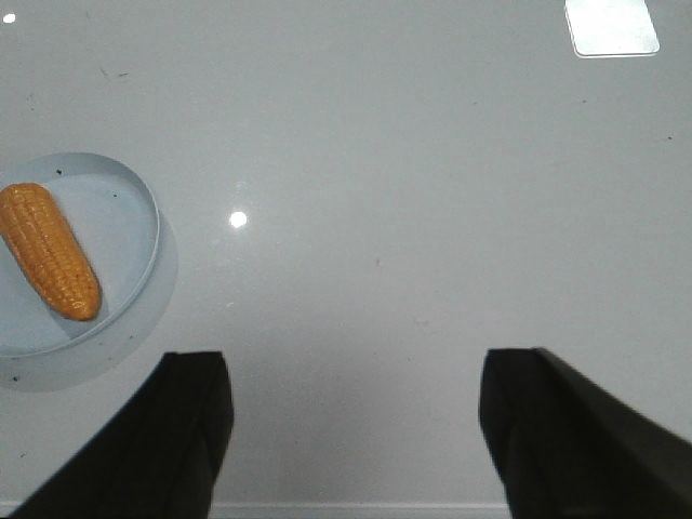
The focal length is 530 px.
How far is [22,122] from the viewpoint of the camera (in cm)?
51.6

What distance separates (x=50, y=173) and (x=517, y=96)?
430 mm

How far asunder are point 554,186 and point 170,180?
333 mm

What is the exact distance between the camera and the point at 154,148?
493 millimetres

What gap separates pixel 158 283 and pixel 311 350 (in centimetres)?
13.8

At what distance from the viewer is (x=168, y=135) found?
499mm

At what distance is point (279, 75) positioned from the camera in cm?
52.7

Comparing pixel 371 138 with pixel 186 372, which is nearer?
pixel 186 372

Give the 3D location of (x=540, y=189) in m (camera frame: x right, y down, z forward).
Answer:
(0.167, -0.048, 0.452)

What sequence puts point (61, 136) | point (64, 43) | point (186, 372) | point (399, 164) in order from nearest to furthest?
point (186, 372), point (399, 164), point (61, 136), point (64, 43)

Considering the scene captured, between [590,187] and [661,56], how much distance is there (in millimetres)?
174

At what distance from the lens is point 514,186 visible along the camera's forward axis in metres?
0.454

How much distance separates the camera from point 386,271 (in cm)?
42.4

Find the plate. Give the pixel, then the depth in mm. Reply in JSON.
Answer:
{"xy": [135, 231], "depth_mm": 453}

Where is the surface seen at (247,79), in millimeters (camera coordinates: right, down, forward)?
(-94, -165, 527)

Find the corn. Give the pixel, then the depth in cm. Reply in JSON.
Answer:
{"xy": [49, 265], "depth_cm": 40.0}

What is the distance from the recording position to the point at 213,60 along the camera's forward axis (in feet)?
1.774

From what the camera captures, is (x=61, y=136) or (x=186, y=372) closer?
(x=186, y=372)

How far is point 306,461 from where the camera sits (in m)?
0.364
